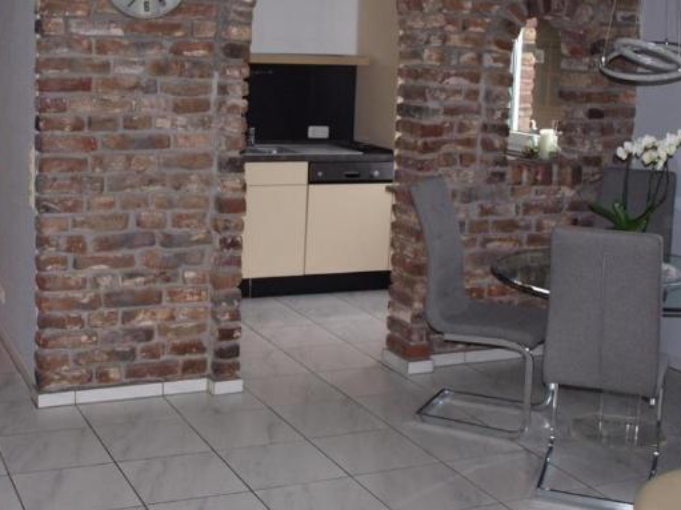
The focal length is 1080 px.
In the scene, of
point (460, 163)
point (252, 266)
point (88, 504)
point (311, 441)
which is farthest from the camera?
point (252, 266)

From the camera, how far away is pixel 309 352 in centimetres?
563

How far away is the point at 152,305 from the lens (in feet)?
15.5

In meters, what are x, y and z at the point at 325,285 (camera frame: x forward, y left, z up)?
(6.90, 0.10, -0.19)

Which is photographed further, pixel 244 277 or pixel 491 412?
pixel 244 277

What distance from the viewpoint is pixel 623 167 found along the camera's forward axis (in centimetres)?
542

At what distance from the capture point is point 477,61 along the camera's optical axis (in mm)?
5192

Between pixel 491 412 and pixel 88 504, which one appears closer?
pixel 88 504

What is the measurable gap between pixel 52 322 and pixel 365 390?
57.6 inches

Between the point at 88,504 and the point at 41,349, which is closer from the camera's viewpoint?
the point at 88,504

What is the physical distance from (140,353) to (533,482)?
1.76 m

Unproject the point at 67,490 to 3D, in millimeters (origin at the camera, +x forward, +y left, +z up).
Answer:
(3826, 960, -826)

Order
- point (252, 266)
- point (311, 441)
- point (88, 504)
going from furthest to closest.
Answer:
point (252, 266)
point (311, 441)
point (88, 504)

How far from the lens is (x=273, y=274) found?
263 inches

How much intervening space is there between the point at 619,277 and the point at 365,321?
2.65m

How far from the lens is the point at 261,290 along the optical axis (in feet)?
22.1

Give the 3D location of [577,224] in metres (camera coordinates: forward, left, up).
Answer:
(5.60, -1.21, 0.16)

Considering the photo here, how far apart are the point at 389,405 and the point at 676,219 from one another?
1773mm

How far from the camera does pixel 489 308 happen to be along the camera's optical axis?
4721mm

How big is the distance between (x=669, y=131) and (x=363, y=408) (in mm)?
2123

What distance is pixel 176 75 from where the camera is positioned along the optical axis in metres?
4.56

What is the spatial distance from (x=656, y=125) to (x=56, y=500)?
3.51m

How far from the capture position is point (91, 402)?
4.69m
